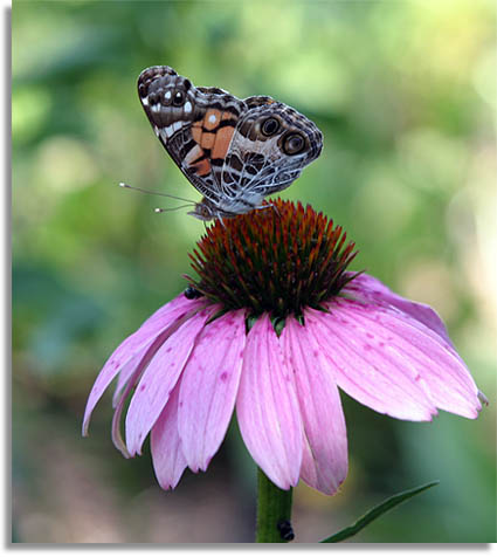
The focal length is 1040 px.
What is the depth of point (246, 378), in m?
0.184
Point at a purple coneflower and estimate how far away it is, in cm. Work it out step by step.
Pixel: (276, 353)
Opposite edges: (94, 385), (444, 329)
Size in the image = sqrt((444 - 94)^2 + (385 - 329)^2) = 354 px
Real size ≈ 6.4 cm
Distance = focal length * real size / size in the image = 1040 * 6.4 / 354 = 18.8 cm
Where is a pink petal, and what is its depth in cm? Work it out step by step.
Pixel: (318, 411)
Opposite edges: (295, 320), (332, 493)
Size in the image = sqrt((332 - 295)^2 + (493 - 320)^2) = 177 px
Real size ≈ 3.1 cm
Distance = focal length * real size / size in the image = 1040 * 3.1 / 177 = 18.2 cm
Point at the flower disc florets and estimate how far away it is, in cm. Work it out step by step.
Pixel: (273, 260)
Opposite edges: (193, 267), (356, 253)
Size in the image = sqrt((356 - 193)^2 + (267 - 253)^2) = 164 px
Real size ≈ 3.2 cm
Distance = focal length * real size / size in the image = 1040 * 3.2 / 164 = 20.3 cm
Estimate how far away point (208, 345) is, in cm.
18.9
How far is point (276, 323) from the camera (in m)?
0.197
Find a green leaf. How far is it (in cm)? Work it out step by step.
Pixel: (377, 513)
Opposite edges: (319, 542), (437, 480)
Size in the image = sqrt((437 - 319)^2 + (542 - 480)^2) = 133 px
Real size ≈ 2.2 cm
Distance = focal length * real size / size in the image = 1040 * 2.2 / 133 = 17.2 cm
